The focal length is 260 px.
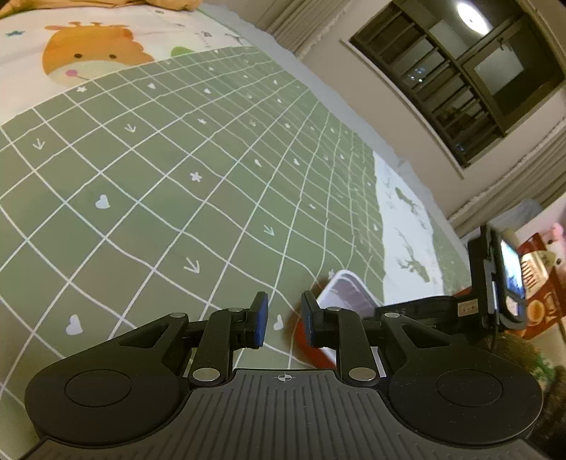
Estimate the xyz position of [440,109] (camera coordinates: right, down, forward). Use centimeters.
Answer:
(127.3, -101.0, 169.6)

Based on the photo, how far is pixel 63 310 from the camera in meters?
0.125

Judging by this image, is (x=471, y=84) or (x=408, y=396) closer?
(x=408, y=396)

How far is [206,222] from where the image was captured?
0.807 ft

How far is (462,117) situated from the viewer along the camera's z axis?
1.657 m

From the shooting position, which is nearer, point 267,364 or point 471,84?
point 267,364

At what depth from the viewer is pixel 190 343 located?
3.35 inches

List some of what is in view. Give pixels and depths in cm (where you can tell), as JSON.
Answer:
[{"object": "dark window", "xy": [460, 71]}, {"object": "mat", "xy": [176, 176], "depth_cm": 25.2}]

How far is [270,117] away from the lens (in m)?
0.467

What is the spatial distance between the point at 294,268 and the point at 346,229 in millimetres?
159

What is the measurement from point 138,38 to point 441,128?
213.1 centimetres

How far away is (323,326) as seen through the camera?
0.102 meters

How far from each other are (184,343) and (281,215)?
25.3 cm

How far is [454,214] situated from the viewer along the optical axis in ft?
6.400

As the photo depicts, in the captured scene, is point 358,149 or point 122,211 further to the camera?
point 358,149

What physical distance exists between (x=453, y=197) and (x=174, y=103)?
90.49 inches

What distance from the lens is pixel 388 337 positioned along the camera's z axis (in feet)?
0.266

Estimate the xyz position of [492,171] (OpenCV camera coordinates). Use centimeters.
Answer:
(176.5, -53.3, 167.5)
